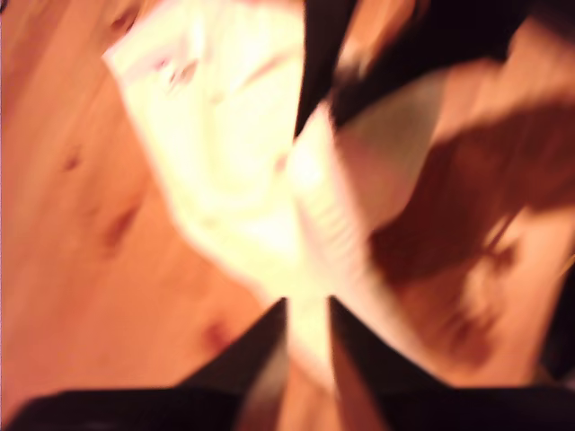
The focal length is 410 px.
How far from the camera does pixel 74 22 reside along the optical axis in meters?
0.389

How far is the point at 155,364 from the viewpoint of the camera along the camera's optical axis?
30.2 centimetres

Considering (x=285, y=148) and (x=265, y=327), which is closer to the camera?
(x=265, y=327)

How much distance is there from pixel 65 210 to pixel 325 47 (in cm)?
29.1

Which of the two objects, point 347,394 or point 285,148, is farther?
point 285,148

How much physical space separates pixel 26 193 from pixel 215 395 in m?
0.367

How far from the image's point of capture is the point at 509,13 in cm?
12.2

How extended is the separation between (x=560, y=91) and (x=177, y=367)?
1.107ft

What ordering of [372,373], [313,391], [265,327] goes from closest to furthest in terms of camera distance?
[372,373], [265,327], [313,391]

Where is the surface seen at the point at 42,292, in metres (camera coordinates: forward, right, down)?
(0.329, -0.205, 0.055)

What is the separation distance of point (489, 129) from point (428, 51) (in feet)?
0.596

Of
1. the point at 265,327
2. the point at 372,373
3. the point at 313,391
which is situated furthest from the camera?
the point at 313,391

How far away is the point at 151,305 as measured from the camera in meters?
0.310

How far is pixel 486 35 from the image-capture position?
0.421 ft

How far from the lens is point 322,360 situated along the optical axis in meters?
0.269

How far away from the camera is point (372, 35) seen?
0.310 metres

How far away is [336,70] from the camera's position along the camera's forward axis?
148 millimetres

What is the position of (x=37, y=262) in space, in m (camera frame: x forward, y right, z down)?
(0.335, -0.213, 0.032)

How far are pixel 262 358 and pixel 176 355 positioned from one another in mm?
233

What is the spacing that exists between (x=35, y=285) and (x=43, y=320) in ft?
0.098

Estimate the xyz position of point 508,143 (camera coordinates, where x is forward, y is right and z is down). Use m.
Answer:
(0.287, 0.148, -0.057)

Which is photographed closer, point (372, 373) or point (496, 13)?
point (372, 373)

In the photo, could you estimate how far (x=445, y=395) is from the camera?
56mm
